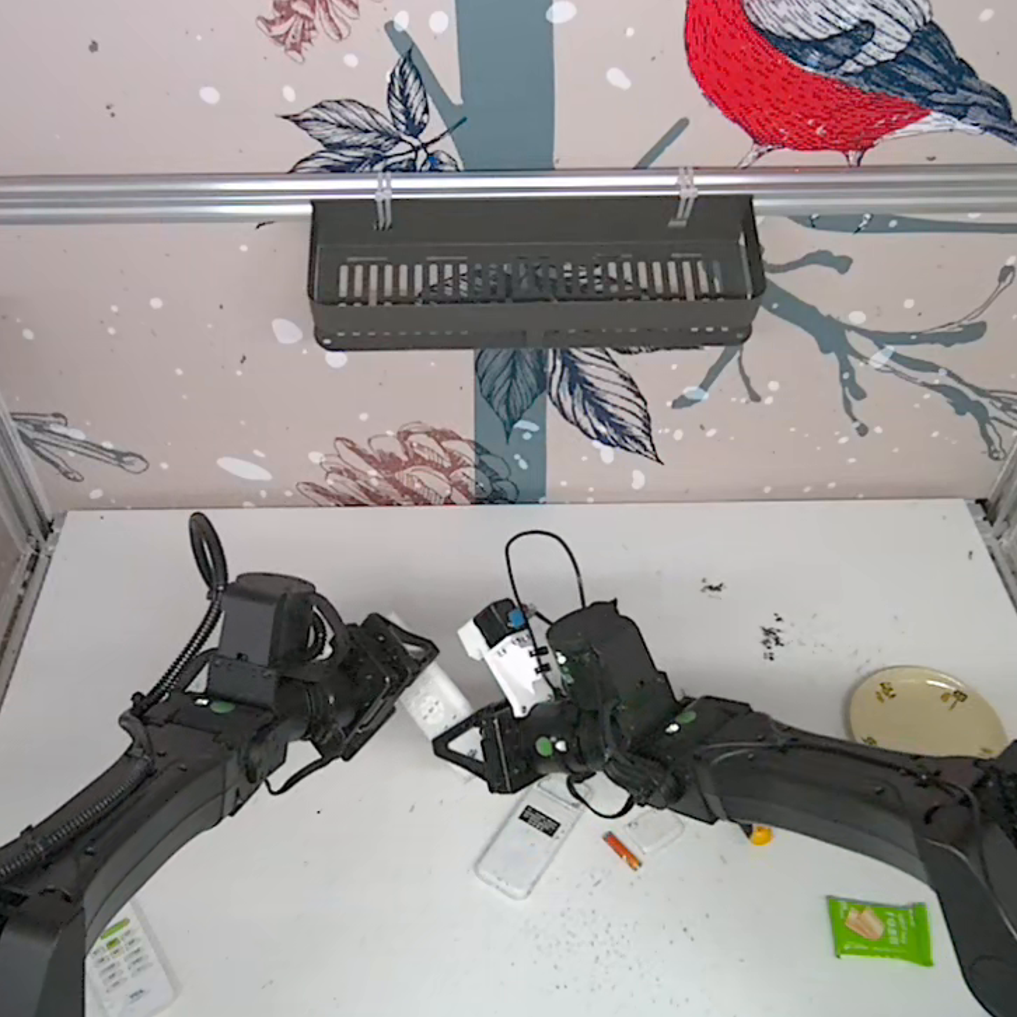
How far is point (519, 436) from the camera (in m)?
1.194
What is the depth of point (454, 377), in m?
1.133
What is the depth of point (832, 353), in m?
1.114
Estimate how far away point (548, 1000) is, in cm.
86.9
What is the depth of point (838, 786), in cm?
58.1
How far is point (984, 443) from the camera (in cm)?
119.9
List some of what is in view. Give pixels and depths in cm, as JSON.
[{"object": "green snack packet", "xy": [891, 930], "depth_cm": 88.4}]
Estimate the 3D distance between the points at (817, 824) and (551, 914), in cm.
37.2
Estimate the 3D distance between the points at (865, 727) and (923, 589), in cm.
23.2
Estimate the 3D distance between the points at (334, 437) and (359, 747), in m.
0.472
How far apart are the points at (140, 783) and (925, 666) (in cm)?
84.2
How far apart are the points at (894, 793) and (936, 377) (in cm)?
74.2
